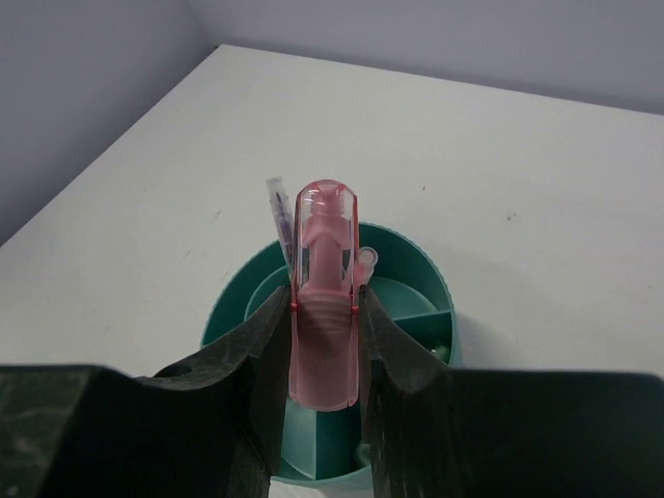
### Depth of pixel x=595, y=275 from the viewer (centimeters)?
28 cm

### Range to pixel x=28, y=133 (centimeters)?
57 cm

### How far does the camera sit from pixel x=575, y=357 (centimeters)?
26 cm

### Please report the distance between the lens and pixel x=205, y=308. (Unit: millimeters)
378 mm

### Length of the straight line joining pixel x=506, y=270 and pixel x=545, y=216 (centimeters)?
6 cm

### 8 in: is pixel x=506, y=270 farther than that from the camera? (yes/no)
yes

